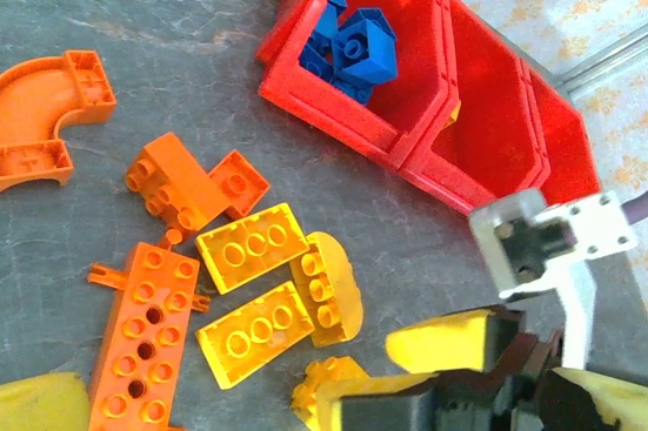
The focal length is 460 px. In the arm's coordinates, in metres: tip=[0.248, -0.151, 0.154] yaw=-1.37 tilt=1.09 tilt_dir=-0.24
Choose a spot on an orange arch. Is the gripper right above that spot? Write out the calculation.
Orange arch: at (34, 116)
Where the gripper would land: (114, 427)
Error right in the picture ≈ -0.059 m
Error up in the picture ≈ 0.131 m
Picture right, in the arm's axes = (cos(yaw), sin(yaw)) = (cos(-1.37), sin(-1.37)) = (0.199, -0.980)
Picture up, in the arm's axes = (-sin(yaw), cos(yaw)) = (0.980, 0.199)
Move = error right · picture right + error up · picture up = -0.059 · (0.199, -0.980) + 0.131 · (0.980, 0.199) = (0.117, 0.084) m
Target = tip + move = (0.248, -0.151) + (0.117, 0.084) = (0.365, -0.067) m
Distance to move = √(0.117² + 0.084²) = 0.144 m
Lined up (within 0.02 m)? 0.144 ≥ 0.02, so no
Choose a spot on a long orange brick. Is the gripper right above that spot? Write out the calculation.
Long orange brick: at (146, 363)
Where the gripper would land: (114, 427)
Error right in the picture ≈ 0.008 m
Error up in the picture ≈ 0.026 m
Picture right, in the arm's axes = (cos(yaw), sin(yaw)) = (cos(-1.37), sin(-1.37)) = (0.199, -0.980)
Picture up, in the arm's axes = (-sin(yaw), cos(yaw)) = (0.980, 0.199)
Move = error right · picture right + error up · picture up = 0.008 · (0.199, -0.980) + 0.026 · (0.980, 0.199) = (0.027, -0.003) m
Target = tip + move = (0.248, -0.151) + (0.027, -0.003) = (0.275, -0.154) m
Distance to move = √(0.027² + (-0.003)²) = 0.027 m
Lined up (within 0.02 m)? 0.027 ≥ 0.02, so no
